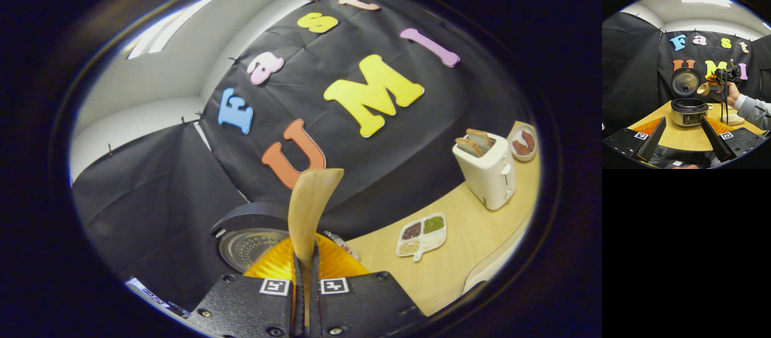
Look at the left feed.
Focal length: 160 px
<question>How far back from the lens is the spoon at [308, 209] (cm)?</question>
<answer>9.6 cm</answer>
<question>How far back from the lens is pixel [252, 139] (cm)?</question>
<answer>83.6 cm</answer>
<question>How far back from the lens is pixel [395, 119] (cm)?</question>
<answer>51.1 cm</answer>
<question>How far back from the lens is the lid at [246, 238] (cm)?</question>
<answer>20.1 cm</answer>
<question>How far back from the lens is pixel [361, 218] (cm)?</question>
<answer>65.2 cm</answer>
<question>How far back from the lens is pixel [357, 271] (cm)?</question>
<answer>7.4 cm</answer>
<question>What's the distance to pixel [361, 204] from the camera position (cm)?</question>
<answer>63.8 cm</answer>
